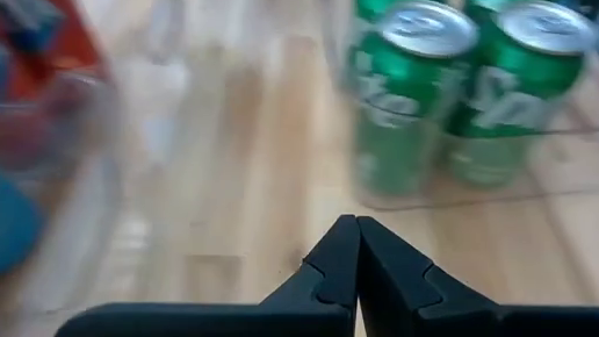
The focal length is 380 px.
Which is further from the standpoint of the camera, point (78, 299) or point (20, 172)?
point (20, 172)

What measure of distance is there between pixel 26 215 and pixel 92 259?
51 mm

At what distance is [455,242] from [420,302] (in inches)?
8.91

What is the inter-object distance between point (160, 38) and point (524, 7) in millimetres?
350

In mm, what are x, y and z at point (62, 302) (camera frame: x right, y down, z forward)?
(-148, 84, 242)

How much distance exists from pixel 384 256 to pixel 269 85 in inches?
12.15

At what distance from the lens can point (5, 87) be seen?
261mm

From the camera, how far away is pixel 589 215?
0.899ft

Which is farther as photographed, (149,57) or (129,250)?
(149,57)

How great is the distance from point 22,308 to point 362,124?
0.241 m

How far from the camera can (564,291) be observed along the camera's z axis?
24.0 centimetres

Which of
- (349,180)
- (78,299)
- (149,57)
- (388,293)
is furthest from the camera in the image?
(149,57)

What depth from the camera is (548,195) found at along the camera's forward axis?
28.6 centimetres

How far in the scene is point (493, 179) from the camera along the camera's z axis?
0.890ft

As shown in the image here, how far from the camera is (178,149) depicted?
1.043 ft

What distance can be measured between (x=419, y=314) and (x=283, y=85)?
0.328m

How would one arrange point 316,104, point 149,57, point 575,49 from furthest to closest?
point 149,57
point 316,104
point 575,49

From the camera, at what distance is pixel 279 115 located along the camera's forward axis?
0.340m

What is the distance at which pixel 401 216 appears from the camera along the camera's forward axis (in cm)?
27.6

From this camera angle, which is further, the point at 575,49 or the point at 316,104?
the point at 316,104

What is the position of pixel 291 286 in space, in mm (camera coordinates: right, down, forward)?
(-1, 21, 66)

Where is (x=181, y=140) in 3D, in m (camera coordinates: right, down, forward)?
(-0.099, -0.024, 0.324)

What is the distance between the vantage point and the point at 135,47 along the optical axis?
1.323ft
